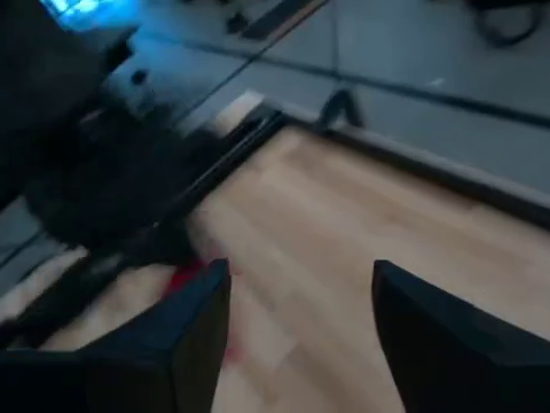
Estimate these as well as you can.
> distance from camera to the point at [209, 234]? (in cm)
56.1 centimetres
> How far from the point at [321, 375] is the point at [534, 221]? (in cm)
26.8 centimetres
> I'd like the distance from the camera to the point at [534, 221]. (in cm)
38.7 centimetres
> What's the depth of the point at [262, 57] in this frame? (in cm)
272.7 centimetres
> Can you measure the point at [26, 263] to the point at [262, 57]? (in cm)
236.3 centimetres
> Camera distance of the point at [382, 26]? (in cm)
243.7 centimetres
> Give me the range from the camera to the point at [26, 263]. (in cm)
73.0 centimetres
